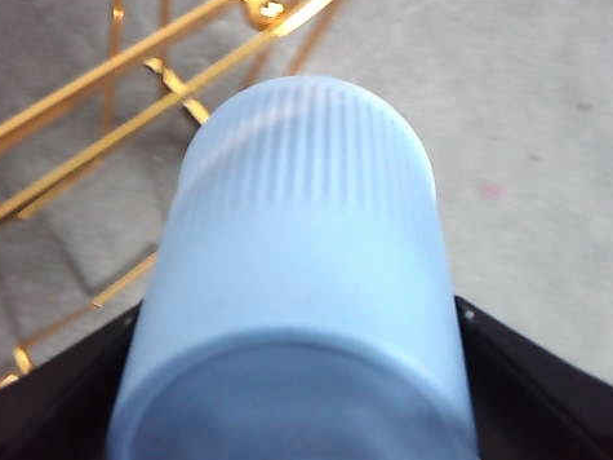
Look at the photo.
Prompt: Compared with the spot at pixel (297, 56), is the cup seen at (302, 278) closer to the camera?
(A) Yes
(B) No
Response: (A)

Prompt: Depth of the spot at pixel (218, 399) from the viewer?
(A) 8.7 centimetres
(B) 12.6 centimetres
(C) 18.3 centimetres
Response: (A)

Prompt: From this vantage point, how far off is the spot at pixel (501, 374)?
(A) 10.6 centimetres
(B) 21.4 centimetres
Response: (A)

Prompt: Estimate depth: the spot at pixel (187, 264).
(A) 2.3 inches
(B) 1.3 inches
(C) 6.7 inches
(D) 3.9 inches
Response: (D)

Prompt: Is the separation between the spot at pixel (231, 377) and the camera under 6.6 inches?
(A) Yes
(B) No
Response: (A)

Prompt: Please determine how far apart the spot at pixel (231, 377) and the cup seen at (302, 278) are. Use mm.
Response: 18 millimetres

